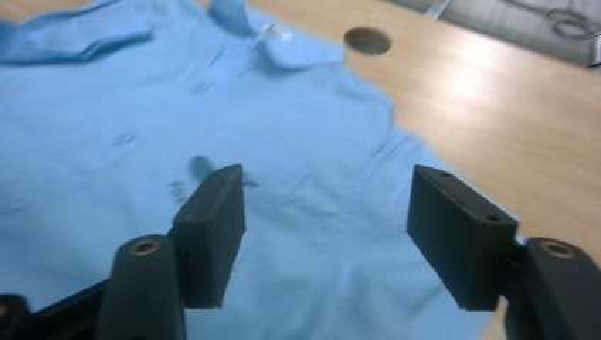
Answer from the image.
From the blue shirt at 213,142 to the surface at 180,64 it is four inches.
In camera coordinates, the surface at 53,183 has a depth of eight inches.
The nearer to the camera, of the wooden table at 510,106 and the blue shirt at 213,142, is the blue shirt.
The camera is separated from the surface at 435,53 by twelve inches.
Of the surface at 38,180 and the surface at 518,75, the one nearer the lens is the surface at 38,180.
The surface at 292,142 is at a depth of nine inches.
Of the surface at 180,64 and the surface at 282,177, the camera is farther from the surface at 180,64.
